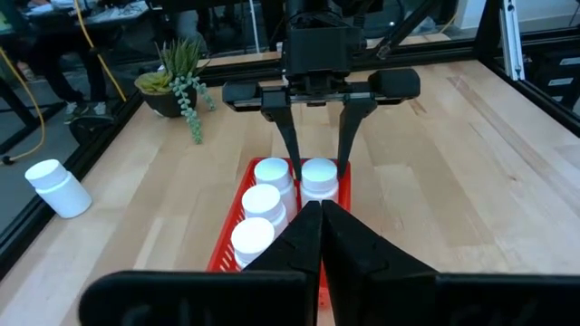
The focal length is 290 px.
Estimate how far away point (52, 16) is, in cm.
160.5
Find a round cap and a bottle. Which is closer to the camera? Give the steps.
Round cap: pixel (47, 173), depth ≈ 34.6 cm
Bottle: pixel (319, 186), depth ≈ 28.7 cm
Compare the depths: 28.7 < 34.6
Closer: bottle
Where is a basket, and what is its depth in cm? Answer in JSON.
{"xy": [222, 263], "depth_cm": 25.2}
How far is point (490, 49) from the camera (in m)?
0.586
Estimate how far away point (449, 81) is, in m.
0.548
